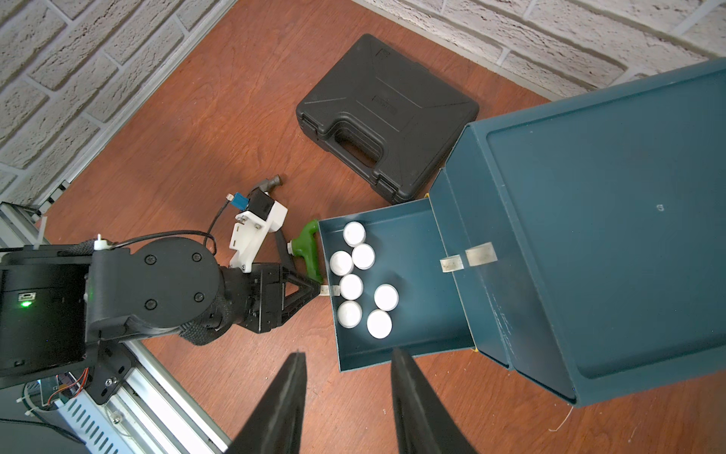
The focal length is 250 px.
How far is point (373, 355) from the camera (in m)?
0.36
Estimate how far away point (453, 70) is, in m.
0.48
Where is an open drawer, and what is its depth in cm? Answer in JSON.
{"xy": [424, 255], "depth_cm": 39.1}
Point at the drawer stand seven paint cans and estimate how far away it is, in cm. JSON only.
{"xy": [350, 286], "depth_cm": 35.9}
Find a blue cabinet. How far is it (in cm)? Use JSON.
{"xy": [629, 236], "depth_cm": 17.2}
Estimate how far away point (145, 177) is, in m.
0.47
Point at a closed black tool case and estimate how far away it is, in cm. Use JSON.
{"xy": [387, 113], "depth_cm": 38.5}
